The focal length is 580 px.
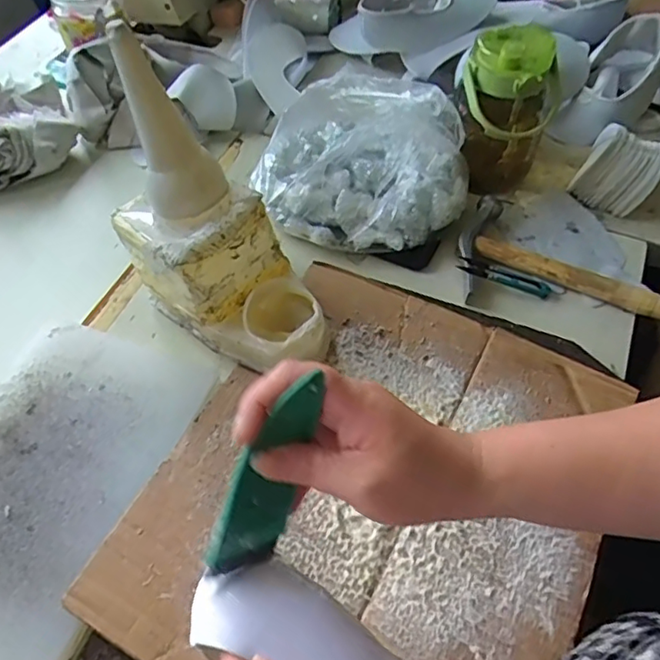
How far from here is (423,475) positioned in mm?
287

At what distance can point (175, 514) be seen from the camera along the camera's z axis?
468mm

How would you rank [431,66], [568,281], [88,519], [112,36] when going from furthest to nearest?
[431,66] > [568,281] > [88,519] > [112,36]

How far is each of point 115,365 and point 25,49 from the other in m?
0.679

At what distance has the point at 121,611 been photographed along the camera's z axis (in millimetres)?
428

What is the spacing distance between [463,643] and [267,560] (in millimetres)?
184

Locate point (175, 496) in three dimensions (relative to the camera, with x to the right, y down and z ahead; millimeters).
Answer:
(-127, 137, 476)

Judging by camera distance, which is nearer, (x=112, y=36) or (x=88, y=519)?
(x=112, y=36)

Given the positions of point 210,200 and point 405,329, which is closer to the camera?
point 210,200

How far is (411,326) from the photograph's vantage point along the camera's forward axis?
573 millimetres

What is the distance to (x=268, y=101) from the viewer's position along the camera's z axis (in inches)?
31.48

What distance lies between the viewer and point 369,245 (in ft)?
2.117

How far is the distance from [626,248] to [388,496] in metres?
0.538

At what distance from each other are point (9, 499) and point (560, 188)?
672mm

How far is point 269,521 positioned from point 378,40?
67.1 centimetres

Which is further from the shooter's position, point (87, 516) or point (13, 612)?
point (87, 516)

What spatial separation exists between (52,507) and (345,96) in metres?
0.490

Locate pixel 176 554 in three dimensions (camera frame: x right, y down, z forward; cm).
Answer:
(-12.0, 17.5, 45.1)

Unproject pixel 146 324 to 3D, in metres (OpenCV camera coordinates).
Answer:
(-0.192, -0.006, 0.607)

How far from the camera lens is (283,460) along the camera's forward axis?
0.990 ft

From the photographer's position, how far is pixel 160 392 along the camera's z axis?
53.8 centimetres

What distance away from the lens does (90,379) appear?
1.781ft

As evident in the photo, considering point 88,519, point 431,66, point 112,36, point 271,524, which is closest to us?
point 271,524
